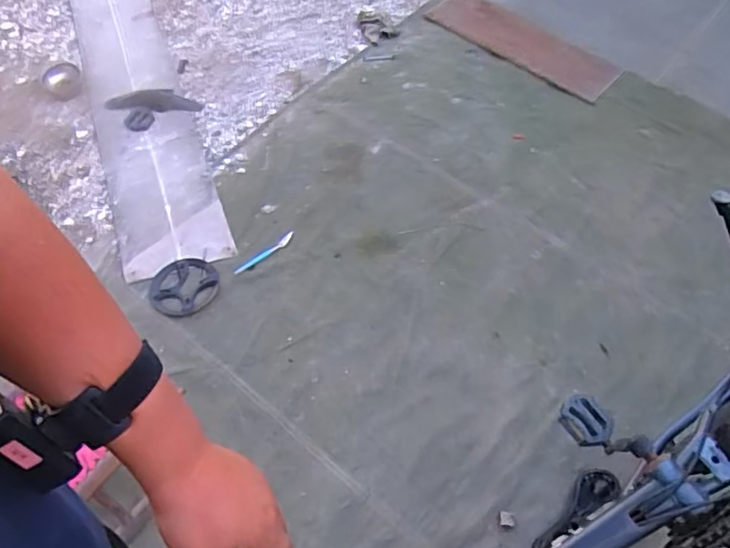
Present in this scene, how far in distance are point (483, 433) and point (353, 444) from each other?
0.294 metres

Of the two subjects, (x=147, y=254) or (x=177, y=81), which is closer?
(x=147, y=254)

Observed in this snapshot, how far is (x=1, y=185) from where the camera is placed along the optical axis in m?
0.308

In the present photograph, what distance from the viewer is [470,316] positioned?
143.0cm

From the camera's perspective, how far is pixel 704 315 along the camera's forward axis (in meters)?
1.396

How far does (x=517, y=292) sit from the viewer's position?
147.0 cm

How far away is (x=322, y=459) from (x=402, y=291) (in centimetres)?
46.8

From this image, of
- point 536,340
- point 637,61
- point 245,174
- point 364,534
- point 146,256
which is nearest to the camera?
point 364,534

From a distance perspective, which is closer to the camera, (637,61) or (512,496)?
(512,496)

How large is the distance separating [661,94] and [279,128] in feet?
3.923

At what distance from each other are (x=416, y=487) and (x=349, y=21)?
63.70 inches

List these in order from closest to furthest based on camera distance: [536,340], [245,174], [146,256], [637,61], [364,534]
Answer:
[364,534] → [536,340] → [146,256] → [245,174] → [637,61]

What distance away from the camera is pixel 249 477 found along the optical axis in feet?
1.366

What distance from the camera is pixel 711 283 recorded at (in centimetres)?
144.5

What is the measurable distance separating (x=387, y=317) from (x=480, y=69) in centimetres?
93.1

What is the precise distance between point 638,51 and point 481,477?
1552mm

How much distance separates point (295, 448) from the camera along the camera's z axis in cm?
125.9

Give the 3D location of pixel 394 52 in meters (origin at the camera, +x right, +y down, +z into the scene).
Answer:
(0.104, -0.772, 1.956)

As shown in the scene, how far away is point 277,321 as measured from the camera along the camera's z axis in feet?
4.666

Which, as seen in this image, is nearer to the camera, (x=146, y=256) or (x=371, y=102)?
(x=146, y=256)

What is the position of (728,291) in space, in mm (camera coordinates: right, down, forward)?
(925, 46, 1429)

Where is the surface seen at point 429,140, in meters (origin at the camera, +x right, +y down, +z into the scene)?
(0.198, -0.408, 1.717)

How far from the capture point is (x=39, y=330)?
0.315 meters
